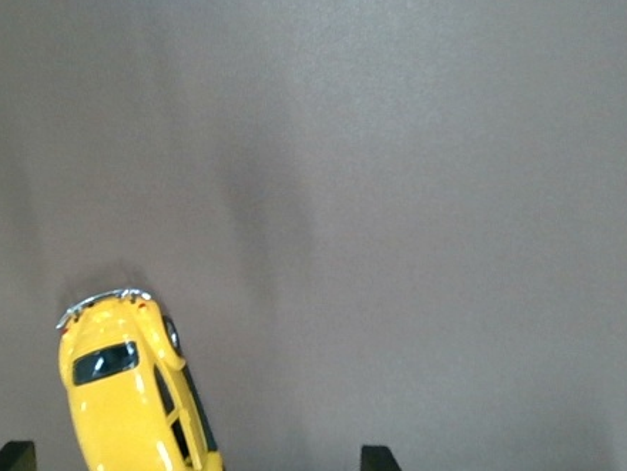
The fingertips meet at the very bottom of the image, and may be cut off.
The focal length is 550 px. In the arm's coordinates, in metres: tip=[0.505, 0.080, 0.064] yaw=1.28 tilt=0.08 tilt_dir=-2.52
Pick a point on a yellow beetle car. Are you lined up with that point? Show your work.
Yellow beetle car: at (146, 440)
Where the gripper would land: (222, 385)
Error right in the picture: about -0.025 m
Error up in the picture: about -0.011 m
Picture right, in the arm's axes = (cos(yaw), sin(yaw)) = (cos(1.28), sin(1.28)) = (0.287, 0.958)
Picture up, in the arm's axes = (-sin(yaw), cos(yaw)) = (-0.958, 0.287)
Move = error right * picture right + error up * picture up = -0.025 * (0.287, 0.958) + (-0.011) * (-0.958, 0.287) = (0.003, -0.027) m
Goal = tip + move = (0.505, 0.080) + (0.003, -0.027) = (0.508, 0.053) m
Length of the move = sqrt(0.003^2 + (-0.027)^2) = 0.027 m
Lined up (within 0.02 m)? 0.027 >= 0.02, so no
